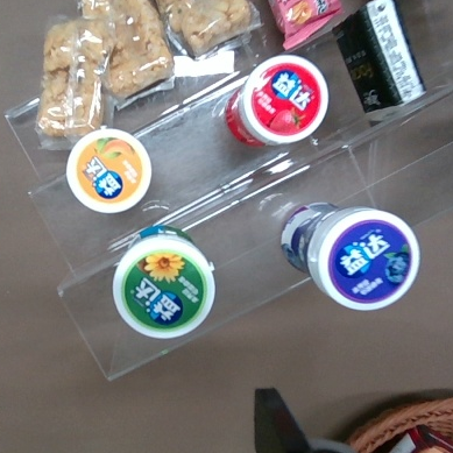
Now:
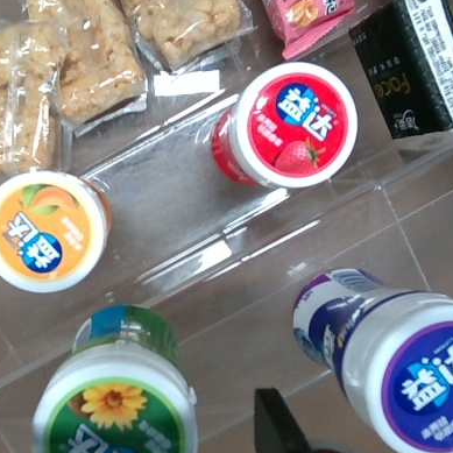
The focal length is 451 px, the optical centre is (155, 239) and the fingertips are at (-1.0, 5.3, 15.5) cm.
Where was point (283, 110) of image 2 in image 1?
[276, 88]
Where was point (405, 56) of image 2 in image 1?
[369, 50]
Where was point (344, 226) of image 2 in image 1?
[319, 173]
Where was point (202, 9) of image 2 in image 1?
[220, 10]
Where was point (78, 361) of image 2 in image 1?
[141, 242]
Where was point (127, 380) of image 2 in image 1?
[173, 251]
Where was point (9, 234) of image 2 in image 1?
[87, 171]
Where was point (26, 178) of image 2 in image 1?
[98, 133]
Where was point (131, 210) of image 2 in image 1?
[164, 164]
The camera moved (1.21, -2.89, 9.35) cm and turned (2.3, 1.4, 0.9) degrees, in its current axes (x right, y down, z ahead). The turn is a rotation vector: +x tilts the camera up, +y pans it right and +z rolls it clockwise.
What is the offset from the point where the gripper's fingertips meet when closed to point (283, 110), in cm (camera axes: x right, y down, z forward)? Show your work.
In image 1: (276, 88)
Lens distortion: small
Without the rotation = (276, 88) rotated by (-2.3, -1.4, -0.9) degrees = (261, 107)
Parallax in x = 261 − 283 = -22 px
Pixels from centre = 261 − 155 = 106 px
Depth = (focal length × move right − pixels from centre × move ahead) / parallax = (451 × 1.21 − 106 × 9.35) / (-22) = (545.71 − 991.1) / (-22) = -445.39 / (-22) = 20.2 cm
Right of the camera = (x − centre x) × depth / focal length = (283 − 155) × 20.2 / 451 = 5.7 cm
Down from the camera = (y − centre y) × depth / focal length = (110 − 239) × 20.2 / 451 = -5.8 cm
Offset = (right, down, depth) − fingertips = (5.7, -5.8, 20.2) − (-1.0, 5.3, 15.5) = (6.7, -11.1, 4.7) cm
Between the fingers? no
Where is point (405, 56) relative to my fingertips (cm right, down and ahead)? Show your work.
In image 1: (369, 50)
Lens distortion: small
Without the rotation = (369, 50) rotated by (-2.3, -1.4, -0.9) degrees = (350, 70)
Parallax in x = 350 − 405 = -55 px
Pixels from centre = 350 − 155 = 195 px
Depth = (focal length × move right − pixels from centre × move ahead) / parallax = (451 × 1.21 − 195 × 9.35) / (-55) = (545.71 − 1823.25) / (-55) = -1277.54 / (-55) = 23.2 cm
Right of the camera ≈ 13.1 cm
Down from the camera ≈ -9.5 cm
Offset = (right, down, depth) − fingertips = (13.1, -9.5, 23.2) − (-1.0, 5.3, 15.5) = (14.1, -14.8, 7.7) cm
Between the fingers? no
